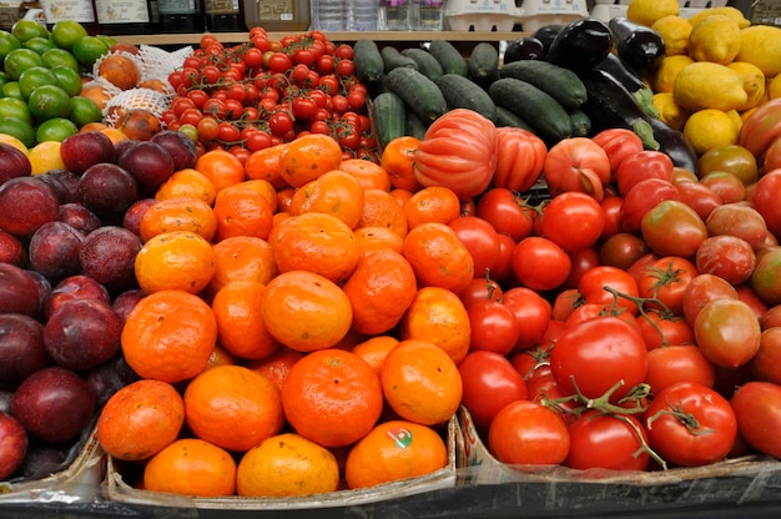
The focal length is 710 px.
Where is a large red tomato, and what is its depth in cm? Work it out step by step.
Pixel: (458, 154)
Edge pixels: (439, 185), (480, 115)
Apparent size = √((480 - 439)² + (185 - 115)²) = 81 px
True size ≈ 8.5 cm
Depth = focal length · true size / apparent size = 710 · 8.5 / 81 = 74.5 cm
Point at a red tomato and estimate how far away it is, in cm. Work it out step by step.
Pixel: (599, 358)
Edge pixels: (550, 364), (646, 352)
Apparent size = √((646 - 550)² + (364 - 352)²) = 97 px
True size ≈ 7.6 cm
Depth = focal length · true size / apparent size = 710 · 7.6 / 97 = 55.6 cm
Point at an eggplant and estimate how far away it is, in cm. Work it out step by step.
Pixel: (614, 106)
Edge pixels: (578, 72), (658, 147)
Apparent size = √((658 - 578)² + (147 - 72)²) = 110 px
True size ≈ 15.6 cm
Depth = focal length · true size / apparent size = 710 · 15.6 / 110 = 100.7 cm
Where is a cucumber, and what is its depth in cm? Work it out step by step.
Pixel: (549, 80)
Edge pixels: (505, 64), (586, 96)
Apparent size = √((586 - 505)² + (96 - 64)²) = 87 px
True size ≈ 12.7 cm
Depth = focal length · true size / apparent size = 710 · 12.7 / 87 = 103.6 cm
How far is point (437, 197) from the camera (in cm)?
72.4
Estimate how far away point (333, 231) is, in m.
0.589
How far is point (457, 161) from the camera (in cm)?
73.3
